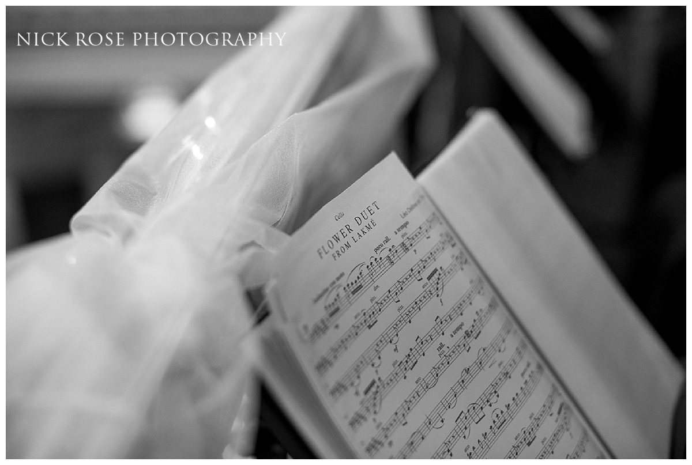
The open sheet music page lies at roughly 78.4 cm from the camera.
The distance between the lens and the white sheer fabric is 69.9 cm.
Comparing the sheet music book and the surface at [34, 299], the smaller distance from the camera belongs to the surface at [34, 299].
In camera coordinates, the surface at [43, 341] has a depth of 64.4 cm.
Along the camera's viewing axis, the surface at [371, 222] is 78.9 cm out.
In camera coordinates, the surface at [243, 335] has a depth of 69.5 cm.
